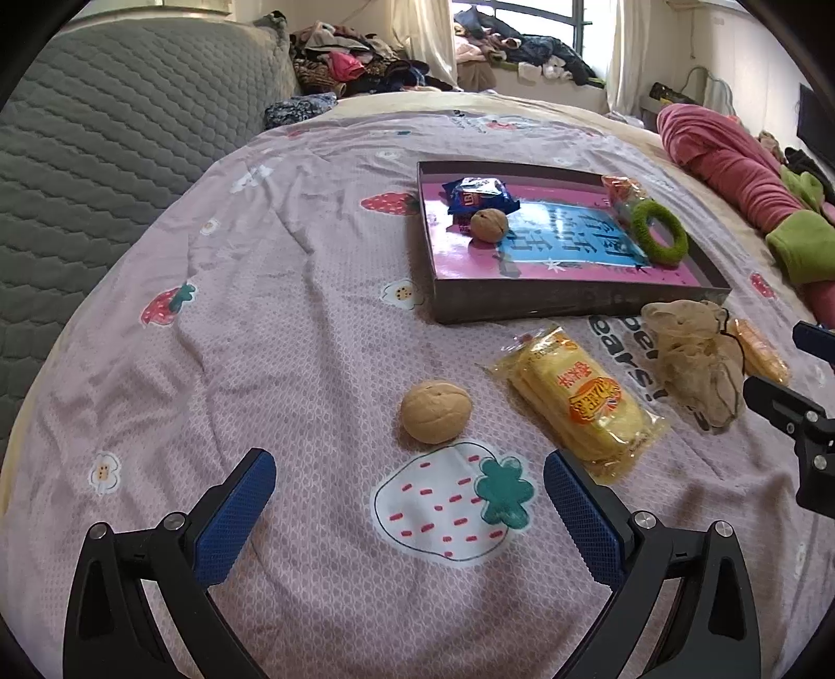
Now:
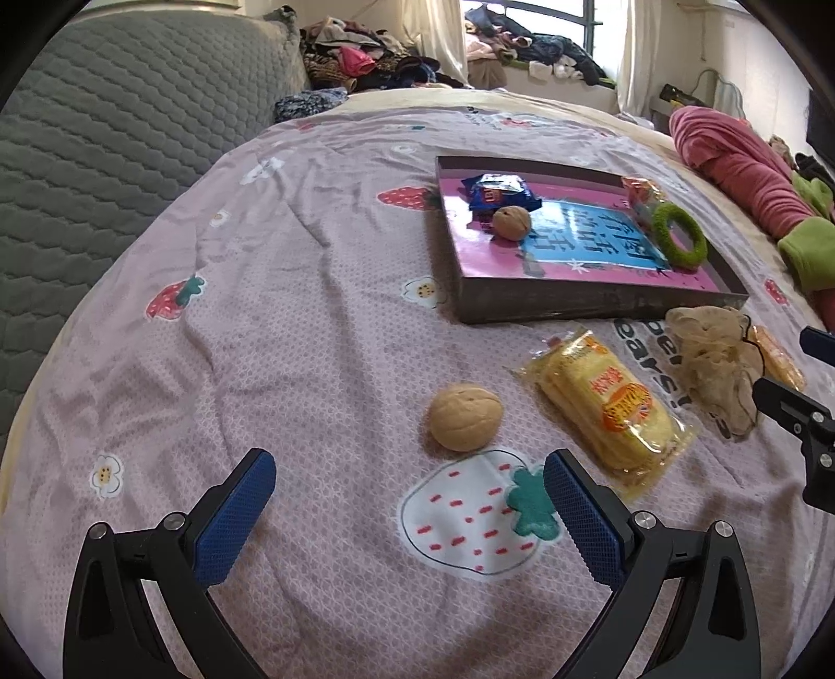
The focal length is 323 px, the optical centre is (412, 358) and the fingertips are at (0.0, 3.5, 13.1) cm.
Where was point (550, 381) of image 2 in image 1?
[519, 376]
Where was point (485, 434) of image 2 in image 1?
[452, 427]
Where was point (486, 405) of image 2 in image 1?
[453, 399]
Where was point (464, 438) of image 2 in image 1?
[433, 431]
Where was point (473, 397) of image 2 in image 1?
[441, 392]
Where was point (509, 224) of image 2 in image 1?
[485, 226]
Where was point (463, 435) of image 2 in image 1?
[431, 428]
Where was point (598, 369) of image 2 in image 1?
[566, 363]
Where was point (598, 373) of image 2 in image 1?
[566, 367]
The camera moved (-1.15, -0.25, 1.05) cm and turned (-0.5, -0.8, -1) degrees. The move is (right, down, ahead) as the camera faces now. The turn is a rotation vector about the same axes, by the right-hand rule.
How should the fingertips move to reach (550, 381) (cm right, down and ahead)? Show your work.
Same point in image 1: (519, 376)
Lens distortion: too large to triangulate
Estimated depth ≈ 15.7 cm
Right of the camera ≈ 7.2 cm
Down from the camera ≈ 1.2 cm
Offset = (right, down, depth) - fingertips = (7.2, 1.2, 15.7) - (0.0, 3.5, 13.1) = (7.2, -2.3, 2.6) cm
Would the fingertips close on that exact spot? no
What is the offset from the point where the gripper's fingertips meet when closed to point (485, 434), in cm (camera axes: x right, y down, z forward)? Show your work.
Same point in image 1: (452, 427)
Lens distortion: small
With the camera's turn undone = (452, 427) rotated by (0.5, 0.8, 1) degrees = (455, 425)
Parallax in x = 455 - 485 = -30 px
Pixels from centre = 455 - 412 = 43 px
Depth = (focal length * move right - pixels from centre * move ahead) / parallax = (323 * (-1.15) - 43 * 1.05) / (-30) = (-371.45 - 45.15) / (-30) = -416.6 / (-30) = 13.9 cm
Right of the camera ≈ 3.3 cm
Down from the camera ≈ 3.4 cm
Offset = (right, down, depth) - fingertips = (3.3, 3.4, 13.9) - (0.0, 3.5, 13.1) = (3.3, -0.1, 0.8) cm
Would the fingertips close on that exact spot? maybe
